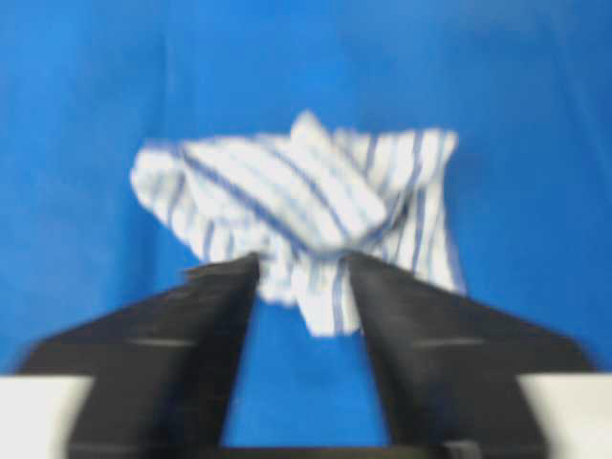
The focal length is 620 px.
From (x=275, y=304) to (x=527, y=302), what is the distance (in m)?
0.136

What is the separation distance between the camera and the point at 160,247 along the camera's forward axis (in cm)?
35.8

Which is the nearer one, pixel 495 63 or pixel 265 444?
pixel 265 444

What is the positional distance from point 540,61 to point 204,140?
9.13 inches

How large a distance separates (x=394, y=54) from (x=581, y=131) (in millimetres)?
132

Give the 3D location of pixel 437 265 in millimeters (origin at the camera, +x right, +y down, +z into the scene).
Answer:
(75, 15, 346)

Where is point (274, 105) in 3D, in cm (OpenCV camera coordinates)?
(-1.8, -8.7, 40.7)

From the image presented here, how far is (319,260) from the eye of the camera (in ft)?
1.112

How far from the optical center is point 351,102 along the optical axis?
0.407m

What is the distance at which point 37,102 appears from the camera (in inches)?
16.07

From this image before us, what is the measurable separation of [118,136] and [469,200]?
0.727ft

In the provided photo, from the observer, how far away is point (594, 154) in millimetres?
381

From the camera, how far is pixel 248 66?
0.424 m

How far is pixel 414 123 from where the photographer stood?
39.8 cm

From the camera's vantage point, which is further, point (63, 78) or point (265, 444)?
point (63, 78)

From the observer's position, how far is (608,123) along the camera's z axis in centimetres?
39.1

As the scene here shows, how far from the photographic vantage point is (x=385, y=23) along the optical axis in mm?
443

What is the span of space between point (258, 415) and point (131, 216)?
141mm

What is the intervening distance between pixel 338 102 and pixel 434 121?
0.209ft

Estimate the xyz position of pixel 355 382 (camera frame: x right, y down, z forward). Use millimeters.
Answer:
(27, 74, 317)
